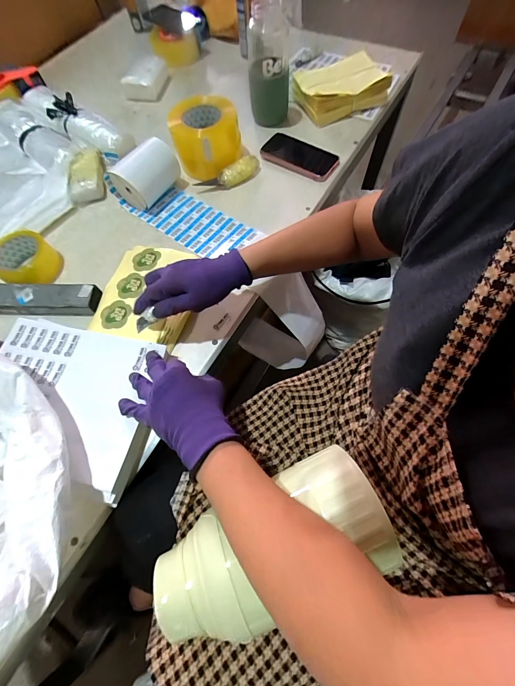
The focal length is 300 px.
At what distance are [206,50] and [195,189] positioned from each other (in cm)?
50.5

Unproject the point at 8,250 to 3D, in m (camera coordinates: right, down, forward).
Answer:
(-0.452, -0.168, 0.537)

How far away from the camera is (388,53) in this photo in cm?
70.7

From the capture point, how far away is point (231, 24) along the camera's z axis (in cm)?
78.2

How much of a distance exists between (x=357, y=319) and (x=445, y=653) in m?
0.67

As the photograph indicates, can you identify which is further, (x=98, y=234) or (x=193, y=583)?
(x=98, y=234)

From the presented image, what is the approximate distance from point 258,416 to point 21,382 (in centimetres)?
31.7

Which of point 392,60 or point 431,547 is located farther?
point 392,60

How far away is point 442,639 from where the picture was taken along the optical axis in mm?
188

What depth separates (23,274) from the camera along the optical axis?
1.666 feet

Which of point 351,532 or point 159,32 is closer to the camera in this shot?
point 351,532

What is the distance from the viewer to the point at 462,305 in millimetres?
219

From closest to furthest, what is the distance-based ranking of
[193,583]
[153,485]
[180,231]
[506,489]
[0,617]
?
[506,489] < [0,617] < [193,583] < [153,485] < [180,231]

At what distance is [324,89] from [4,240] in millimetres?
717

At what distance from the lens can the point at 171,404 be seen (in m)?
0.33

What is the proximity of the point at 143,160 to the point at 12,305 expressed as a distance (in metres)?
0.34

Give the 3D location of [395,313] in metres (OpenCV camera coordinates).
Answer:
(0.134, -0.028, 0.288)

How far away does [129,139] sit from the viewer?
2.137 ft

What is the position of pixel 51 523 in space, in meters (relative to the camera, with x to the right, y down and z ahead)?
(-0.208, 0.183, 0.299)

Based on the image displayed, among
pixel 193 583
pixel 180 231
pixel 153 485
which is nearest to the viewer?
pixel 193 583

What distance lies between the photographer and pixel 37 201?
1.942 feet

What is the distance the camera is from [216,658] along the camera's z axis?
0.32 meters

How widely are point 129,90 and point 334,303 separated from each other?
0.74 m
